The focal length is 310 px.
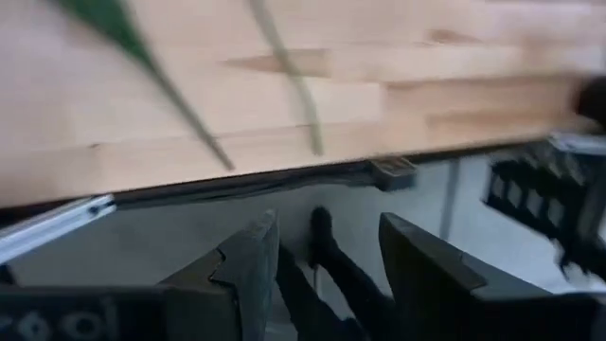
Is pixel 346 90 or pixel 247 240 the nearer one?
pixel 247 240

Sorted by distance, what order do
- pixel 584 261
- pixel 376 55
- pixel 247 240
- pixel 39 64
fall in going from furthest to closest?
pixel 584 261, pixel 376 55, pixel 39 64, pixel 247 240

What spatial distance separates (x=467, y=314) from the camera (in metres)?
0.059

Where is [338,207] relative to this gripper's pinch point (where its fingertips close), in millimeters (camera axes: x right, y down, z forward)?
(153, 149, 1377)

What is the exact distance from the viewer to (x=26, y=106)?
271mm

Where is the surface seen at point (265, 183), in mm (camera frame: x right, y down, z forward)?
(-47, 12, 368)

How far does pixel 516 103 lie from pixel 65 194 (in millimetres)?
580

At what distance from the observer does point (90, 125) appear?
0.956 feet

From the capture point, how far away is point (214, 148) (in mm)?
335

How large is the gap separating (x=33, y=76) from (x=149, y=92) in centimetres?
9.1

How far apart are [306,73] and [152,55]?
0.500 feet

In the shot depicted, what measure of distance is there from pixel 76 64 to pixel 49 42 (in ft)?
0.078

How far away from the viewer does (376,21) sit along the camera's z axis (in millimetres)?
337

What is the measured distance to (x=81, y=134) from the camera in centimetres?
29.2

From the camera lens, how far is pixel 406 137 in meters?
0.406

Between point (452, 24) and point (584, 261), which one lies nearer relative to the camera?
point (452, 24)

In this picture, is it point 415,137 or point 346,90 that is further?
point 415,137

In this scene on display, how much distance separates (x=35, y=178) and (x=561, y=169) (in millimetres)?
801

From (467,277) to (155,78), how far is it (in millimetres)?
312

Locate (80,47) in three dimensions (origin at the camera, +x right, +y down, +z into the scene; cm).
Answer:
(-19.8, -11.0, 26.7)

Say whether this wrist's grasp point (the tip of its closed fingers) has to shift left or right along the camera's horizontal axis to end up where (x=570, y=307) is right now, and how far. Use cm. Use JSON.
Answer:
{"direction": "right", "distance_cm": 2.4}

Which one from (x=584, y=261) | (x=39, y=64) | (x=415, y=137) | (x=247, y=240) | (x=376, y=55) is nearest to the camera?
(x=247, y=240)

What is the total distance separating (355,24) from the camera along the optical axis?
33.2 cm

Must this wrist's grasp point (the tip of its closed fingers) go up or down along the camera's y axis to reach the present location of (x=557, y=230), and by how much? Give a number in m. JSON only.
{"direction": "down", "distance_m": 0.094}

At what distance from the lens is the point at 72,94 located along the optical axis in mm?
278

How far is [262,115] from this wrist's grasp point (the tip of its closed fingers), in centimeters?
24.9

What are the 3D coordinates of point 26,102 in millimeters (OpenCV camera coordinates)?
(-248, -63, 270)
